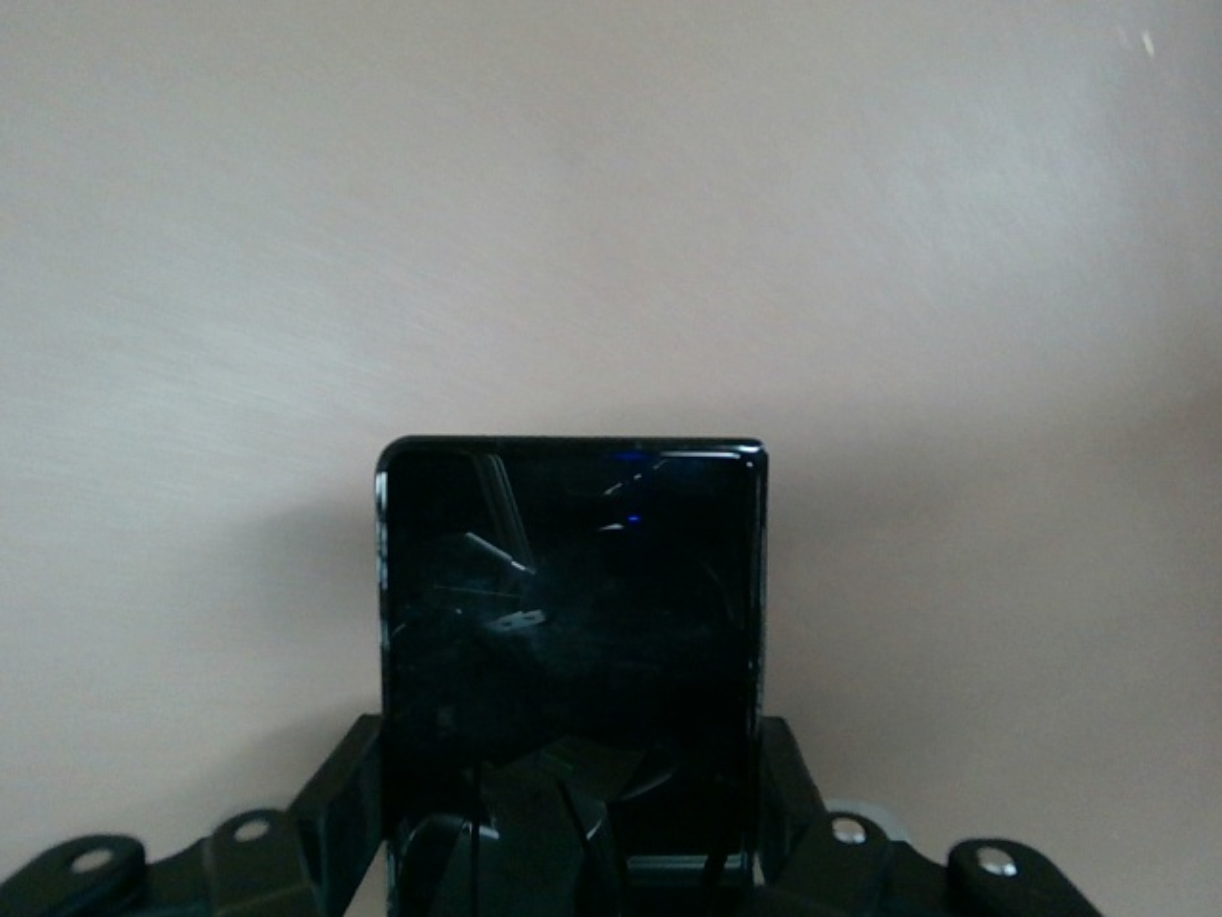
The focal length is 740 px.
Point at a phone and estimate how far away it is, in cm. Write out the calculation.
Location: (569, 583)
Endpoints: (382, 677), (760, 677)
Span in pixels = 760 − 382 = 378 px
Actual span ≈ 7.0 cm
Distance from the camera = focal length × actual span ÷ span in pixels = 740 × 7.0 ÷ 378 = 13.7 cm
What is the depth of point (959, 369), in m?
0.21
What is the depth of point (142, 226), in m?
0.17
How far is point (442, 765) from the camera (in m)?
0.14
